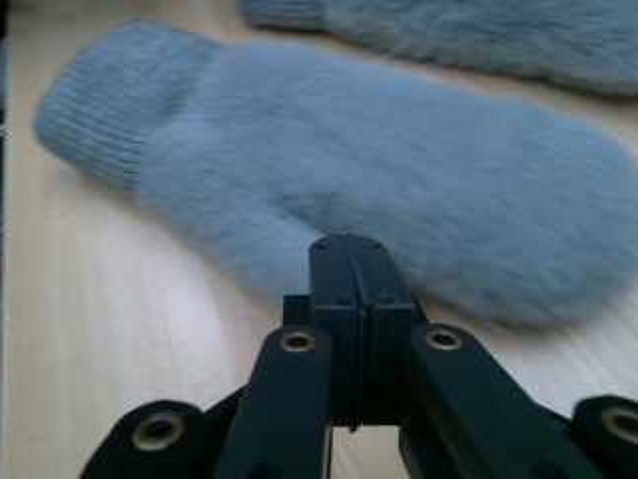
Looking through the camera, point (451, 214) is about 133 mm away.
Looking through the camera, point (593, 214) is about 128 mm away.
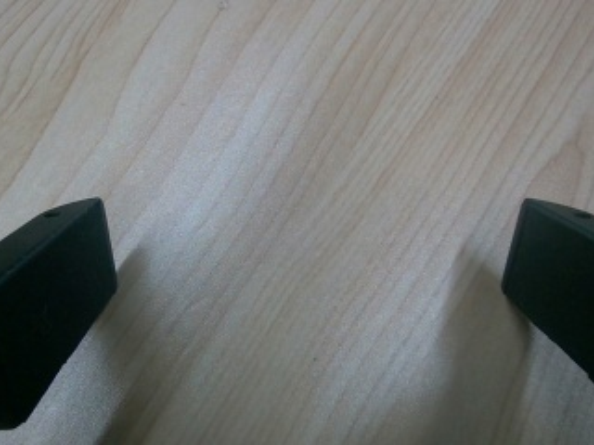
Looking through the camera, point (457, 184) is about 107 mm away.
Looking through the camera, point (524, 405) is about 87 mm away.
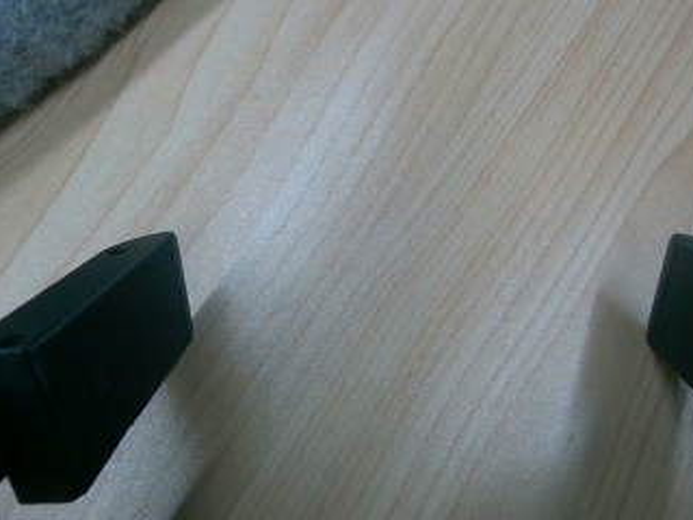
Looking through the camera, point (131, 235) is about 108 mm away.
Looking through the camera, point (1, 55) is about 111 mm away.
